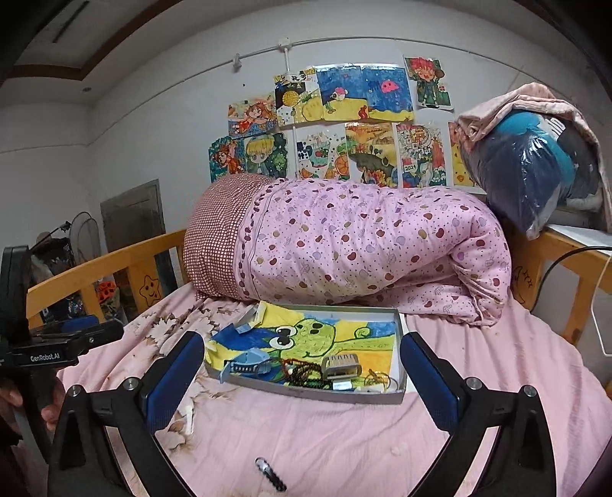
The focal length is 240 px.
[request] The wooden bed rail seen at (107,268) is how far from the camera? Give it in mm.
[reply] 476 mm.
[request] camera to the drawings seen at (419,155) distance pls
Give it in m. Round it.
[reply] 1.02 m.
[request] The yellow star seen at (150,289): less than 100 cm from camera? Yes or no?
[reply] Yes.
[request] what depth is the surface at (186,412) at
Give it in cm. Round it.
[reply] 29 cm.
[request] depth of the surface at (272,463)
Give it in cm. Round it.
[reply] 22 cm.
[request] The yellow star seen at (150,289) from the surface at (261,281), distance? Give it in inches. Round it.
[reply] 16 in.
